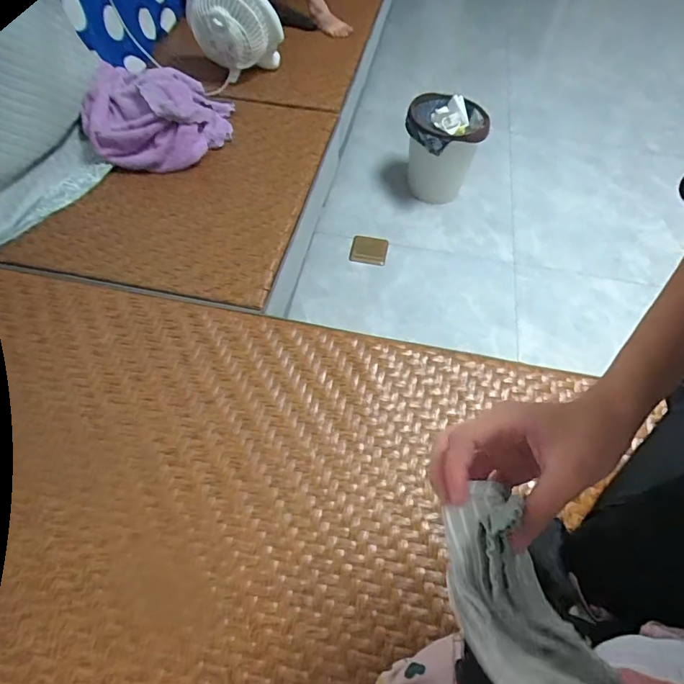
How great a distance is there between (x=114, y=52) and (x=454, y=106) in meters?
1.008

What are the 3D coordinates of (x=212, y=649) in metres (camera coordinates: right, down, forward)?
(-0.157, 0.372, 0.559)

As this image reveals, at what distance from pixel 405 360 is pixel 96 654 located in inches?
22.98

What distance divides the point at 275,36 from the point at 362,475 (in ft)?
3.744

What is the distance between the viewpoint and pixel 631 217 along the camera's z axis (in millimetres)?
1730

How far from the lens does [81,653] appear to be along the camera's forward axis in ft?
1.815

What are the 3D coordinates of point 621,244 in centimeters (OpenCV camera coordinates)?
(99.0, -34.5, 163.7)

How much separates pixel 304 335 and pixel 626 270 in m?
1.296

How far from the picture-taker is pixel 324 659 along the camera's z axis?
560 mm

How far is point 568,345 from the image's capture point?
54.64 inches

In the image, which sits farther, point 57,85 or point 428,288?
point 428,288

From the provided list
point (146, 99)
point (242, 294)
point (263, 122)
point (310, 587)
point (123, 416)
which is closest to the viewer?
point (310, 587)

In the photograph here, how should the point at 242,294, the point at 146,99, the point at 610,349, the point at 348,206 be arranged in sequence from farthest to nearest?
the point at 348,206
the point at 610,349
the point at 146,99
the point at 242,294

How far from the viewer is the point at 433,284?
57.26 inches

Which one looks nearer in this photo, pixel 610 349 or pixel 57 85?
pixel 57 85

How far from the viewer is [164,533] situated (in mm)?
628

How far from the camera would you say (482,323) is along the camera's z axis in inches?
54.90

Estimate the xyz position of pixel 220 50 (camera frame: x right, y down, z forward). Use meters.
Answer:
(-0.308, -0.742, 1.175)

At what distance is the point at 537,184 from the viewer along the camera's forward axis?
71.06 inches

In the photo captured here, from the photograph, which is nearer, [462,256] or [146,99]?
[146,99]

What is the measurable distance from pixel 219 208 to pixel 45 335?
16.65 inches

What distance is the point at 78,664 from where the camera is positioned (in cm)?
54.7

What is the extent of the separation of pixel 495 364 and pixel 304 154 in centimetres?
66.4
